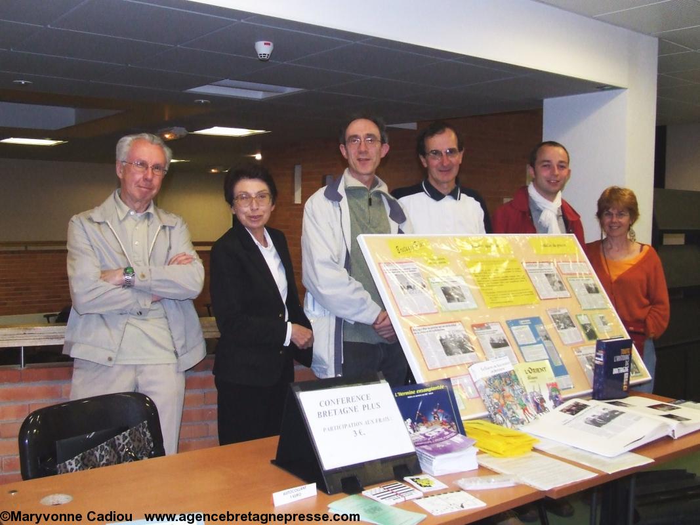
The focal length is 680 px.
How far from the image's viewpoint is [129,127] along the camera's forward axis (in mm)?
8562

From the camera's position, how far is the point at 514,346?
8.31 feet

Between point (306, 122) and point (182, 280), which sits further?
point (306, 122)

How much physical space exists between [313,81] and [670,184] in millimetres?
5747

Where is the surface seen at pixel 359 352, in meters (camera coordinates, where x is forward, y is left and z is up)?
(2.83, -0.04, -0.38)

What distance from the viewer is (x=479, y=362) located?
94.0 inches

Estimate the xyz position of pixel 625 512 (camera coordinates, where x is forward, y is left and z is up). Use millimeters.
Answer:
(2379, -968, -879)

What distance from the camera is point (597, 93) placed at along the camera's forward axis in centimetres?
518

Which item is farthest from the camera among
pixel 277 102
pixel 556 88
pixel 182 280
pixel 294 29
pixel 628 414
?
pixel 277 102

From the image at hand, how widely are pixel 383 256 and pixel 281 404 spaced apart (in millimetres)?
849

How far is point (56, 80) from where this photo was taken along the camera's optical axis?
17.2ft

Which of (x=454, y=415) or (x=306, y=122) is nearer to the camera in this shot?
(x=454, y=415)

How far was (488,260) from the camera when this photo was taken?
2.74 meters

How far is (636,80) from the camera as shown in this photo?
507 cm

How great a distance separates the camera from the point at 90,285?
8.93 feet

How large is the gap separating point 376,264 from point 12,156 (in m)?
12.3

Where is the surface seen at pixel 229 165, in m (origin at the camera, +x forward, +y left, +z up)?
(13.94, 2.49, 1.99)

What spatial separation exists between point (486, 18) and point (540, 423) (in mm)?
2797

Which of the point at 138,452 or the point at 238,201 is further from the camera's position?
the point at 238,201

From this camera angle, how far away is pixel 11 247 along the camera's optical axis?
10344 mm

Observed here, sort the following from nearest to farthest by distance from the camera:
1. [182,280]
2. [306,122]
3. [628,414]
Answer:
[628,414]
[182,280]
[306,122]

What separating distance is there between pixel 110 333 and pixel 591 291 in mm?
2067

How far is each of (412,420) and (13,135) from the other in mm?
9166
